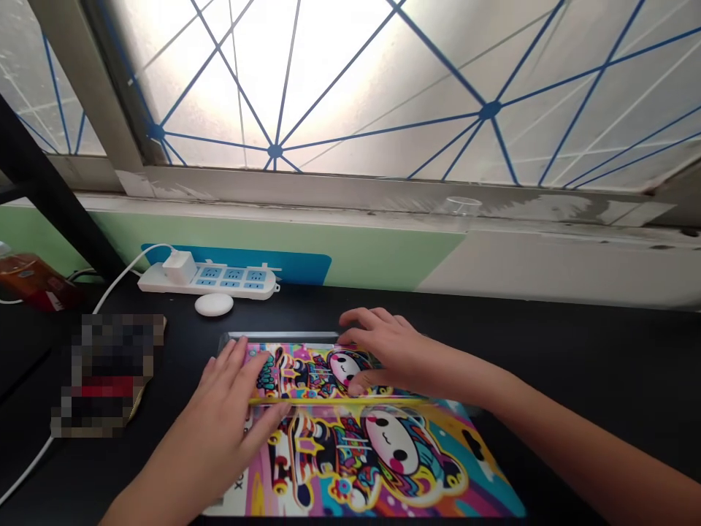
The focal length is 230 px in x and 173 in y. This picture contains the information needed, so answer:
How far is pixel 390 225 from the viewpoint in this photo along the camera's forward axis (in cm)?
39.5

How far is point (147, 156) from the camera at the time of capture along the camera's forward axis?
0.893 ft

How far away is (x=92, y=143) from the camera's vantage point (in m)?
0.261

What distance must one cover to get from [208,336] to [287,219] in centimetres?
27.2

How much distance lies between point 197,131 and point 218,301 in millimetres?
332

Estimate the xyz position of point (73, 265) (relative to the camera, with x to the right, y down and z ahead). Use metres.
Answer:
(-0.546, 0.008, 0.319)

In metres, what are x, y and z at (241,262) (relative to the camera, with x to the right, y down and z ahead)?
(-0.202, -0.002, 0.399)

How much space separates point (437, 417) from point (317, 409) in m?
0.136

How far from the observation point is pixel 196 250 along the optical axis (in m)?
0.360

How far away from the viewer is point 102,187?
0.307 m

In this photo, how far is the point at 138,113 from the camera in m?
0.232

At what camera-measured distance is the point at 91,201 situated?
0.271m

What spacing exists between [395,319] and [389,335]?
1.70 inches

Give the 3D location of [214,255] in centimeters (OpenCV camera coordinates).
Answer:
(-24.8, -1.8, 37.7)

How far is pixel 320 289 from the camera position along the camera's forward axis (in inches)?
18.41

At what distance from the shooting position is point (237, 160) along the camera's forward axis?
31.5 cm

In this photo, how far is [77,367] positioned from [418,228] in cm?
49.7
